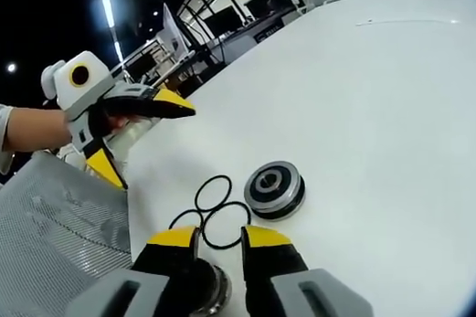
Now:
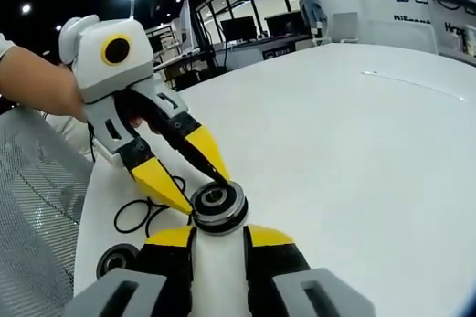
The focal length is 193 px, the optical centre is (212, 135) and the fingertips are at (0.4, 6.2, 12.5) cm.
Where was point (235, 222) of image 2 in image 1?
[295, 204]
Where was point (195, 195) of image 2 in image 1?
[249, 184]
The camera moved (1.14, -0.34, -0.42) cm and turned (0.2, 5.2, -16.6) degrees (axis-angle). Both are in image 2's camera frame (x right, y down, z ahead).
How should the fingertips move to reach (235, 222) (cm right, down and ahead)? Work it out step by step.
In image 1: (295, 204)
Lens distortion: too large to triangulate
Depth ~ 12.3 cm
Right of the camera ~ 1.6 cm
Down from the camera ~ 6.0 cm
Offset = (right, down, depth) - fingertips = (1.6, 6.0, 12.3) - (0.4, 6.2, 12.5) = (1.2, -0.2, -0.2) cm
Between the fingers? yes
